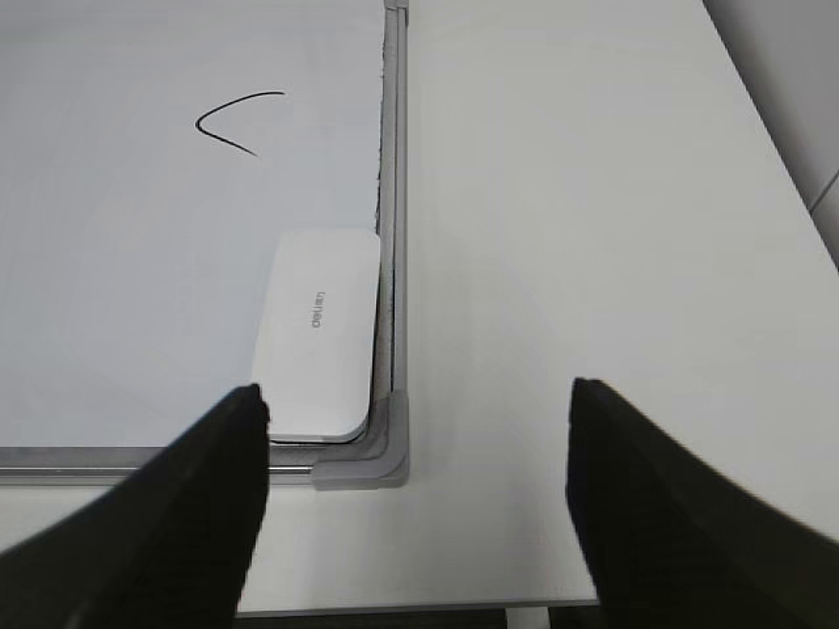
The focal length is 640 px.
the eraser @ (317, 334) width: 6 centimeters
depth to the eraser @ (317, 334): 35 centimeters
